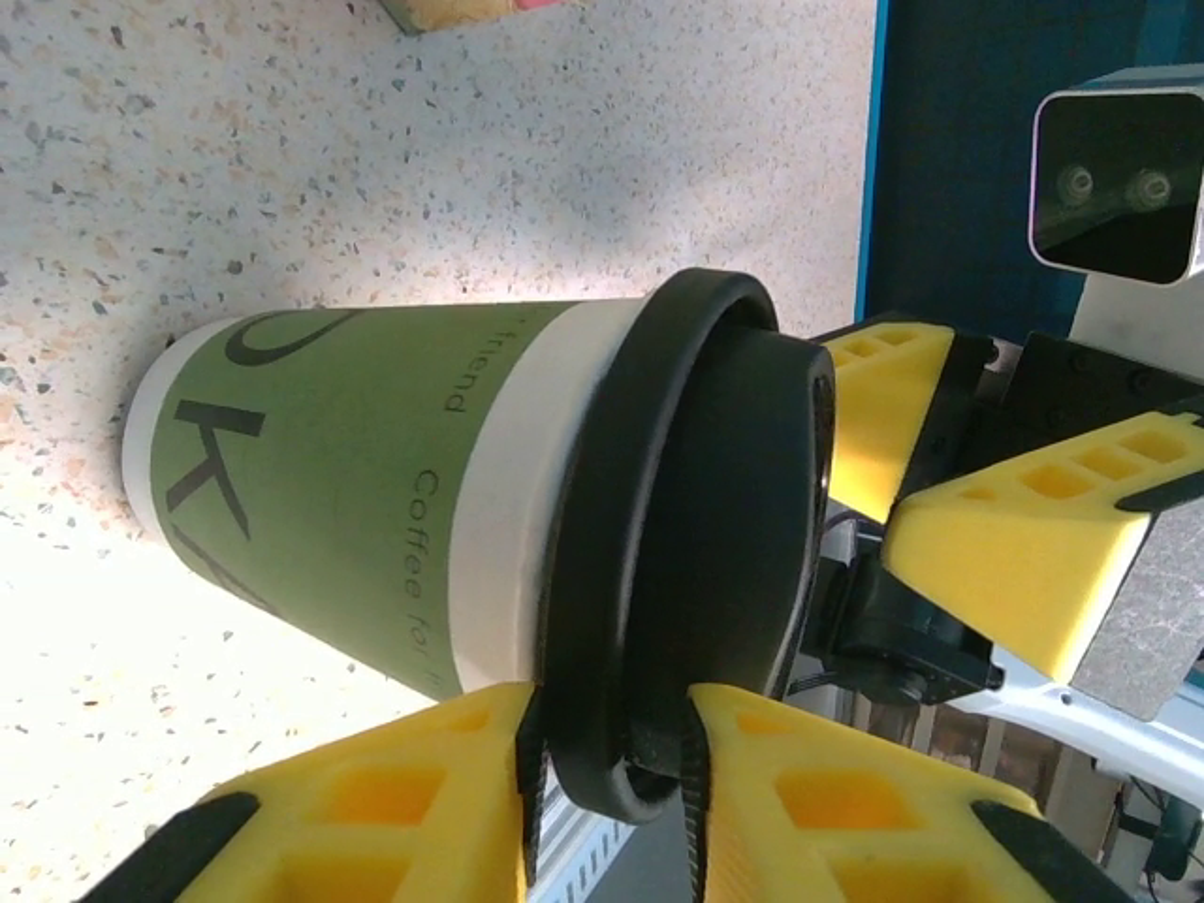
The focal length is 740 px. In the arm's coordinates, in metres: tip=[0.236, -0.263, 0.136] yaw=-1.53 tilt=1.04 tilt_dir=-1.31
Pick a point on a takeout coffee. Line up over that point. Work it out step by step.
Takeout coffee: at (358, 506)
Going straight down, the gripper lands at: (431, 649)
Offset right in the picture ≈ -0.003 m
Offset up in the picture ≈ 0.021 m
Picture right, in the arm's axes = (cos(yaw), sin(yaw)) = (cos(-1.53), sin(-1.53)) = (0.041, -0.999)
Picture up, in the arm's axes = (-sin(yaw), cos(yaw)) = (0.999, 0.041)
Move = offset right · picture right + offset up · picture up = -0.003 · (0.041, -0.999) + 0.021 · (0.999, 0.041) = (0.021, 0.004) m
New position = tip + move = (0.236, -0.263) + (0.021, 0.004) = (0.257, -0.259) m
Distance to move = √(0.021² + 0.004²) = 0.021 m
Lined up before moving (within 0.02 m)? 0.021 ≥ 0.02, so no
